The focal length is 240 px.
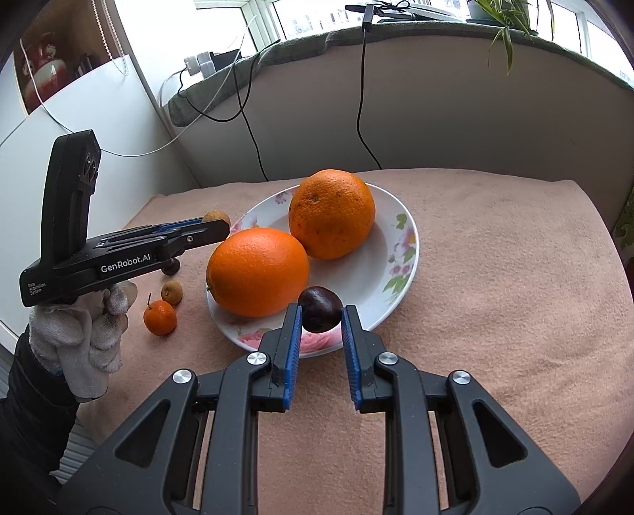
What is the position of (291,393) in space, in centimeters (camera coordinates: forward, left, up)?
(7.2, 0.9, -4.9)

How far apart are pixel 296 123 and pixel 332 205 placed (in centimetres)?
31.0

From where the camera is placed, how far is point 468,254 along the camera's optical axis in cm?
17.7

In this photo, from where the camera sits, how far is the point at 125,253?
0.107 meters

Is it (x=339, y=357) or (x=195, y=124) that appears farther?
(x=195, y=124)

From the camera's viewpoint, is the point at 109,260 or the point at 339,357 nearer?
the point at 109,260

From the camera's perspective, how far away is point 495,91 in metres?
0.247

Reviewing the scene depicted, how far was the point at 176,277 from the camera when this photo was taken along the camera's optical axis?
0.267 meters

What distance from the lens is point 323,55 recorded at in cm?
29.8

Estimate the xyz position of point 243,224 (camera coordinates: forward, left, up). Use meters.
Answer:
(0.242, 0.078, 0.026)

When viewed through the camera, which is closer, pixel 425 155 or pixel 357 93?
pixel 357 93

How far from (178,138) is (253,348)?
60.7 centimetres

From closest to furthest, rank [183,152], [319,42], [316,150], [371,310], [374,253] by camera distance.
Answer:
[371,310]
[374,253]
[319,42]
[316,150]
[183,152]

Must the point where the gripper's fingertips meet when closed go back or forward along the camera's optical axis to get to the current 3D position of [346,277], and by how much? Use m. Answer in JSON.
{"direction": "forward", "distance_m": 0.064}

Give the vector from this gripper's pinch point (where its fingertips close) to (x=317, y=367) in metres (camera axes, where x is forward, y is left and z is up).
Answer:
(0.024, 0.002, -0.043)

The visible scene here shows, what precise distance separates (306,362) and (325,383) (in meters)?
0.021

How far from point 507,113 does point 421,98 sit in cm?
15.5

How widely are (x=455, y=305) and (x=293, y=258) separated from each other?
12.1cm

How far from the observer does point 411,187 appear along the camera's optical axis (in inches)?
9.89

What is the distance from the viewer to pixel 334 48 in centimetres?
28.5

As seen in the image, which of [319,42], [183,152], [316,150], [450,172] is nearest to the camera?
[450,172]

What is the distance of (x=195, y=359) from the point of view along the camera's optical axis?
179 millimetres

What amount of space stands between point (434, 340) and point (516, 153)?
0.398m

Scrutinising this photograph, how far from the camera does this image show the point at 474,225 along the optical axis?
19.4cm

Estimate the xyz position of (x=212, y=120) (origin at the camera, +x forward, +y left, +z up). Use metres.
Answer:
(0.445, 0.234, 0.286)

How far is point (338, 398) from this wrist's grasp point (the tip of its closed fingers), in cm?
5.9

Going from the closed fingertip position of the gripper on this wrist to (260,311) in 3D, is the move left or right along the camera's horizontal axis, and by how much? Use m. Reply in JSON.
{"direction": "left", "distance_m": 0.041}
